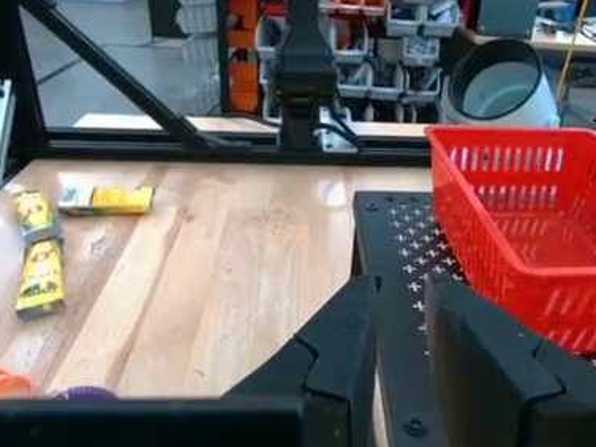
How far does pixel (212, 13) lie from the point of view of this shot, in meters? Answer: Pixel (212, 13) sits about 2.694m away.
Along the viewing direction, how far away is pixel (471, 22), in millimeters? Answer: That's 2162mm.
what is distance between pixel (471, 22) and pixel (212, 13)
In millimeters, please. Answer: Straight line: 1337mm.
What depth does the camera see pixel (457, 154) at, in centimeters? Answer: Roughly 31.2cm from the viewpoint.
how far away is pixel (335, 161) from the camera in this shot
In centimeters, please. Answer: About 72.5cm.
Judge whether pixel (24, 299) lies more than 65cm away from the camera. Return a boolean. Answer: False
